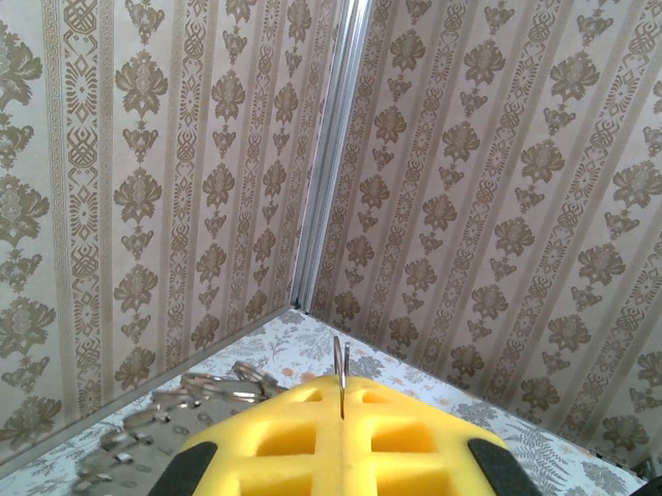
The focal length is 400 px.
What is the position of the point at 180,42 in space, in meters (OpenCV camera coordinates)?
(-0.190, -0.254, 0.492)

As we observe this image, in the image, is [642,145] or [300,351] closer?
[642,145]

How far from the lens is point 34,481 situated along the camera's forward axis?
448mm

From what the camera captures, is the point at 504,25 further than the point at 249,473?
Yes

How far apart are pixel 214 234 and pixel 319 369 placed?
0.302m

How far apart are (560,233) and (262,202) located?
1.720ft

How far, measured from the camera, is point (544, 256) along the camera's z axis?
2.294 ft

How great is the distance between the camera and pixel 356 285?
0.904 meters

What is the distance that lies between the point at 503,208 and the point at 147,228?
0.582 m

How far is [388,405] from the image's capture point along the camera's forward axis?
76 mm

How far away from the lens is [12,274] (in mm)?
418

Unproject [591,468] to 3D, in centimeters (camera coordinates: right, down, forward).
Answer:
(40.4, 34.7, 62.8)

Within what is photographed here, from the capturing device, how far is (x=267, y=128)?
68.6 cm

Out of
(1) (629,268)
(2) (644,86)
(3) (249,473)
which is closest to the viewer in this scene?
(3) (249,473)

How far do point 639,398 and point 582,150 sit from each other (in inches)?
16.84

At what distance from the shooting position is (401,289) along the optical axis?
85.1cm

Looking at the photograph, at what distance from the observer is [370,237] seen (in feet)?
2.823

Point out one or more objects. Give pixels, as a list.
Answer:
- keyring (340,364)
